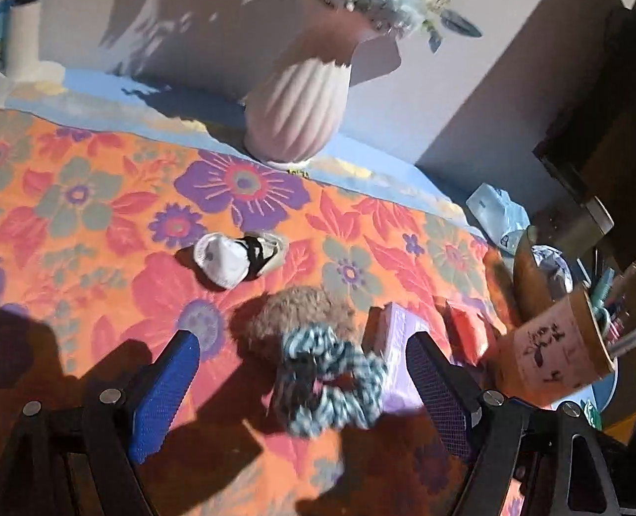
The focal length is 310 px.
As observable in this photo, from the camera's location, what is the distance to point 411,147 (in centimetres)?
44.5

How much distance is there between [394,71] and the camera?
1.123ft

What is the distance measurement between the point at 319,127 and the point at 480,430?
0.252 metres

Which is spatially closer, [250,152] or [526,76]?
[250,152]

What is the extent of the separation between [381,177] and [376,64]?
0.153 metres

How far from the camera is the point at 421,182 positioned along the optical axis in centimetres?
44.2

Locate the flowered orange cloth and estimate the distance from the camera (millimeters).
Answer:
(56, 199), 153 millimeters

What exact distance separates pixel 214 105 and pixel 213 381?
315 mm

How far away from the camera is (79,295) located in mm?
134

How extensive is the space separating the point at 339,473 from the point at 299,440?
0.033m

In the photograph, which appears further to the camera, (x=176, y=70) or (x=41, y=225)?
(x=176, y=70)

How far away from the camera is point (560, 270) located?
0.294m

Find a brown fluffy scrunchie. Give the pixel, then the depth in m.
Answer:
[298, 318], 0.161 m

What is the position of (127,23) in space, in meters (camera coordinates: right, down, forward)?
(-0.230, -0.291, 0.234)

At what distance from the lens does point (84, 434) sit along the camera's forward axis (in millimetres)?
50

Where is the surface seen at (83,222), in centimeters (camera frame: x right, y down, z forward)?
(-15.5, -2.3, 15.8)

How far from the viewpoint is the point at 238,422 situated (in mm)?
141

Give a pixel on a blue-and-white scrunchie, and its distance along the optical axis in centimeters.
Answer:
(328,380), 14.6 centimeters

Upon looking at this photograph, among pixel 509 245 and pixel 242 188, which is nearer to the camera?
pixel 242 188

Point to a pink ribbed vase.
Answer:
[296,110]

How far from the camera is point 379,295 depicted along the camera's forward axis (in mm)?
245
